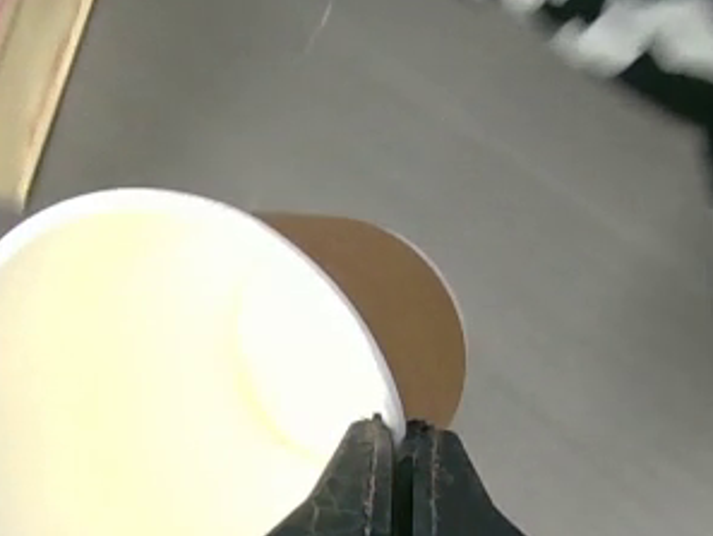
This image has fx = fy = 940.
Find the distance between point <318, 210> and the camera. roughly 54.7 cm
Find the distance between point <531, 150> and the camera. roughly 47.4 cm
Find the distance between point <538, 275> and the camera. roughly 46.1 cm
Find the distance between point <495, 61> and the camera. roughly 49.4 cm
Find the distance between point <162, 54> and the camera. roughly 64.1 cm
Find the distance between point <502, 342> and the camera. roughly 46.7 cm
